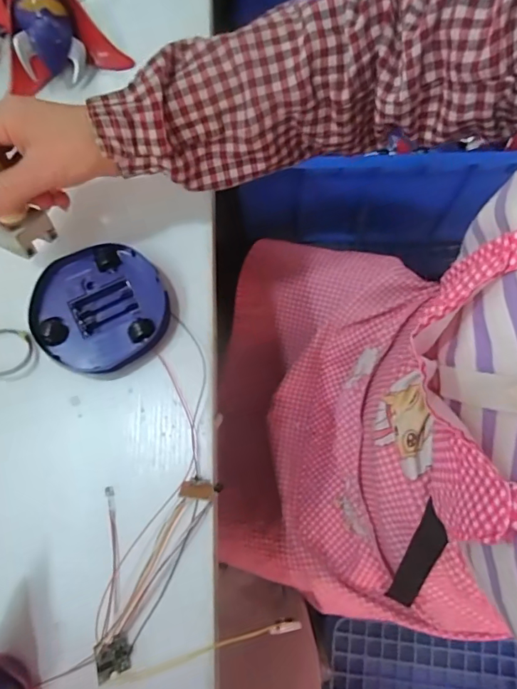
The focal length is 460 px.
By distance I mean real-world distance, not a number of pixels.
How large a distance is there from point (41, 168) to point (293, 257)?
1.116ft

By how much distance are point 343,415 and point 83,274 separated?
0.306 m

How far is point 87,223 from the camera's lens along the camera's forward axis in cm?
42.1

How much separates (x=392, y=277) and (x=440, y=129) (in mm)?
240

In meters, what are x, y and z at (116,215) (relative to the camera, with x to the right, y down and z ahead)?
(-0.132, -0.120, 0.427)

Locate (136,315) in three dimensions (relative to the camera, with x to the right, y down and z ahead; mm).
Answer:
(-104, -25, 393)

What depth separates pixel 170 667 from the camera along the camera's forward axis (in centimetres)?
32.8

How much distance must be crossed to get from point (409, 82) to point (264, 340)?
1.236ft

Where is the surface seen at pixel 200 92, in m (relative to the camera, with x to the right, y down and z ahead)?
(-0.040, -0.175, 0.319)

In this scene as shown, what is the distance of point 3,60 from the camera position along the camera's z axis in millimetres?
482

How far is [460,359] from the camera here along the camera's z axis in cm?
28.4

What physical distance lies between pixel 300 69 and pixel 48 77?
289 mm

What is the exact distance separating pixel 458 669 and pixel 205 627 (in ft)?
1.614

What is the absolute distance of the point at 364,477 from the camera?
1.489 feet

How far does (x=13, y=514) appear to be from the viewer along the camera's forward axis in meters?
0.367

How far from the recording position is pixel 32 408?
0.386 meters

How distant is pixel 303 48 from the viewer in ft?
0.999

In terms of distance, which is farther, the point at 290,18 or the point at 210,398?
the point at 210,398

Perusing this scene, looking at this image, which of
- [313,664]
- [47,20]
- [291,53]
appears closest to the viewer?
[291,53]

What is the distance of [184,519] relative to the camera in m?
0.354

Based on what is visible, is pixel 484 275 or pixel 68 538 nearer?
pixel 484 275

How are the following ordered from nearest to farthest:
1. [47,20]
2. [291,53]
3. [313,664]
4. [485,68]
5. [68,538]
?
[485,68]
[291,53]
[68,538]
[47,20]
[313,664]

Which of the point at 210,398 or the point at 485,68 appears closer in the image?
the point at 485,68
